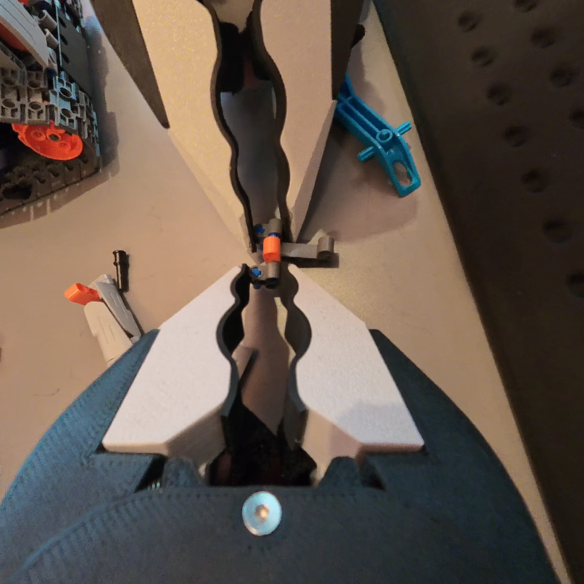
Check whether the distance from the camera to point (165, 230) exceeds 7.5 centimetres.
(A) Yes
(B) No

(A) Yes

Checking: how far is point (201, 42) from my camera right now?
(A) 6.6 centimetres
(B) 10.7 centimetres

(B) 10.7 centimetres

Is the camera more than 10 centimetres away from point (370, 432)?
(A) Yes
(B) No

(B) No

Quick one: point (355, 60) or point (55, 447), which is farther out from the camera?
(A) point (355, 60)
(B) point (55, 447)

(A) point (355, 60)

